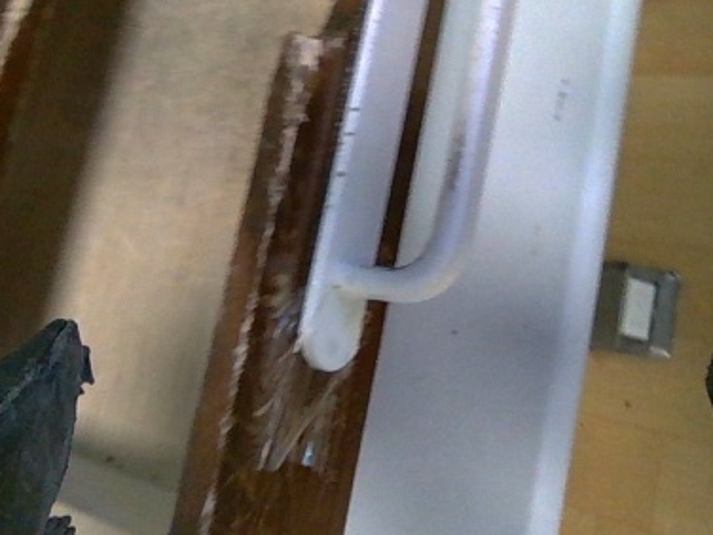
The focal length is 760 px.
Looking through the camera, pixel [109, 101] is about 0.278 meters away.
Checking pixel [531, 291] against pixel [653, 295], the one with less depth is pixel [531, 291].
The actual distance between pixel [548, 340] and pixel [653, 295] is close to 0.727 meters.
Relative to the camera, pixel [548, 340] sits at a depth of 0.338 meters.
Along the camera's viewing axis, pixel [251, 205] is 0.203 meters out.
Between pixel [505, 283] and pixel [156, 378], the one that lies farther from the camera is pixel [505, 283].
